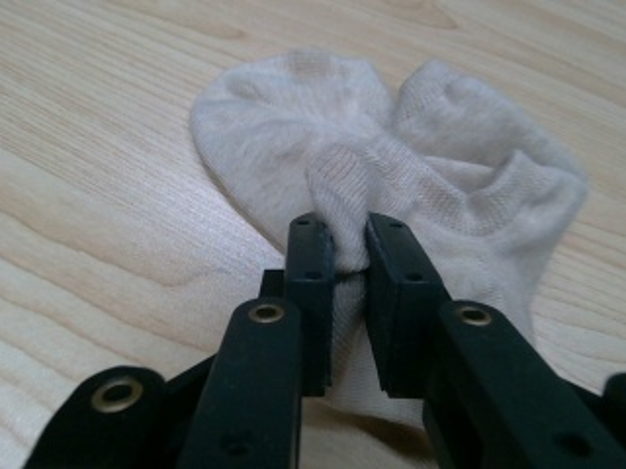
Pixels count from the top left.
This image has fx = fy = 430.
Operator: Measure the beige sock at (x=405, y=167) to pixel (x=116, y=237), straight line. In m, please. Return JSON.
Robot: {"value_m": 0.095}
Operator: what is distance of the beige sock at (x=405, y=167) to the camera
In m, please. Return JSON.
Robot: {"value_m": 0.136}
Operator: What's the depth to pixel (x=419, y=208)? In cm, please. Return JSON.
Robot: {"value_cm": 13.4}
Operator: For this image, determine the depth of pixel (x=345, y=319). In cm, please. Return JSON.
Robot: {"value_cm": 9.8}
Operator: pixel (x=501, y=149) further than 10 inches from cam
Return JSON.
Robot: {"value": false}
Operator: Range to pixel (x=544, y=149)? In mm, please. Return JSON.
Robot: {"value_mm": 148}
